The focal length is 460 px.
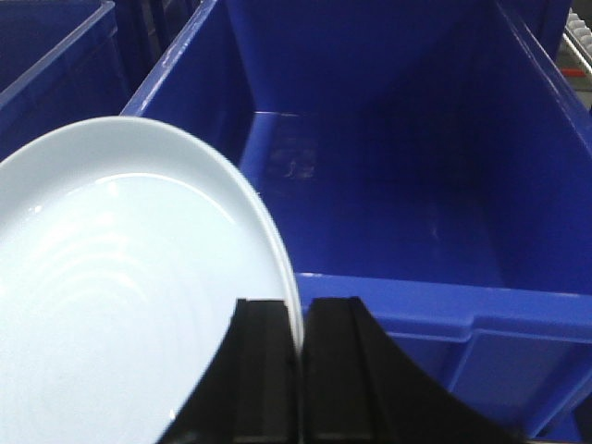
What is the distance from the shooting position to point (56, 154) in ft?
0.532

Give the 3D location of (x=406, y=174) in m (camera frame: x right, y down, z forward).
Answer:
(0.138, -0.040, 0.568)

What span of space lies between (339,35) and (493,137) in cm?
23.9

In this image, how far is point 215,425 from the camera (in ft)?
0.234

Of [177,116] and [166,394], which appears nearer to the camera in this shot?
[166,394]

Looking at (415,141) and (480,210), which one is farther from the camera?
(415,141)

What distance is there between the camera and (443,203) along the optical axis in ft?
1.715

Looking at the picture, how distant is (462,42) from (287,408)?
0.602m

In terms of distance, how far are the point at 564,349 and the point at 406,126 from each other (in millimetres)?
439

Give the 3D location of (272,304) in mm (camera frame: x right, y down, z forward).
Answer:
(-5, 23, 106)

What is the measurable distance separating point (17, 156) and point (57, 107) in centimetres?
36.2

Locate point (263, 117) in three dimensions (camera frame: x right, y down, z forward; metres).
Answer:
(-0.047, -0.132, 0.678)

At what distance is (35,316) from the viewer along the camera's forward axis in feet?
0.525

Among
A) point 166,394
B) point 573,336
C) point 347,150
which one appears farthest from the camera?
point 347,150

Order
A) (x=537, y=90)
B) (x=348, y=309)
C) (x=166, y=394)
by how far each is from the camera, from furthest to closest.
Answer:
(x=537, y=90) > (x=166, y=394) > (x=348, y=309)

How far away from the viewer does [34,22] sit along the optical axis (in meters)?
0.596

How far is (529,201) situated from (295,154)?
0.303 m

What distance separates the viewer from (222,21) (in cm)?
57.1

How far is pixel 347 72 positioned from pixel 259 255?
0.537 m

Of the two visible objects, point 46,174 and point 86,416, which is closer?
point 86,416

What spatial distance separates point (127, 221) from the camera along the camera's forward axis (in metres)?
0.161

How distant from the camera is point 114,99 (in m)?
0.592

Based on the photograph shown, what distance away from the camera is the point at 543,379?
0.276 metres
